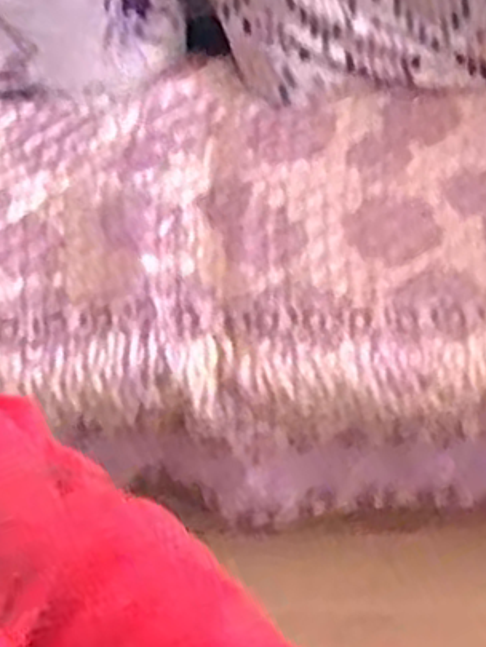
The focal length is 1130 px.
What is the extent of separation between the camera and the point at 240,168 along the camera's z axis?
155.6 centimetres

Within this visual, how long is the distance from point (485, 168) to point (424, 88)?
158 millimetres

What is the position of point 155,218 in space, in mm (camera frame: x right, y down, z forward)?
(-115, -140, 1491)

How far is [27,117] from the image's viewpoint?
157.2cm

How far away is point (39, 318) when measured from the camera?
136.9 centimetres

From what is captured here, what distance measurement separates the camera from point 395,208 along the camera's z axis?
1.503 meters

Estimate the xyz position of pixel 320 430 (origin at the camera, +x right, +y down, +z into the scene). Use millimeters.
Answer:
(95, 130, 1415)

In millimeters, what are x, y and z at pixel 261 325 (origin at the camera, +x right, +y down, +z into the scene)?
(22, 1, 1407)

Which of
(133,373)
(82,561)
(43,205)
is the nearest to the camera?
(82,561)

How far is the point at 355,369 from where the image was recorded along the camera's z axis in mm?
1383

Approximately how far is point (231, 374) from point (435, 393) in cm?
24.6

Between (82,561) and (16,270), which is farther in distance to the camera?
(16,270)

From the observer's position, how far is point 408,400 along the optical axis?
54.71 inches

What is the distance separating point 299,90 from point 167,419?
53.5 cm

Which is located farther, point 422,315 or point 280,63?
point 280,63

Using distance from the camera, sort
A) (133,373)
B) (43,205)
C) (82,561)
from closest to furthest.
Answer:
1. (82,561)
2. (133,373)
3. (43,205)

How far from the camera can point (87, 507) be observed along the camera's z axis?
40.4 centimetres

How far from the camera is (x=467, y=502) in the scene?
4.947ft

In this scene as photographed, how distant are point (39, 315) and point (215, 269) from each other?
0.776 ft

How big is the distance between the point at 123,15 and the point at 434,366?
2.106 ft

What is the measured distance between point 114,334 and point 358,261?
0.321 meters

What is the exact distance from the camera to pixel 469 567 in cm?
169.6

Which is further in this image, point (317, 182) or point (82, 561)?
point (317, 182)
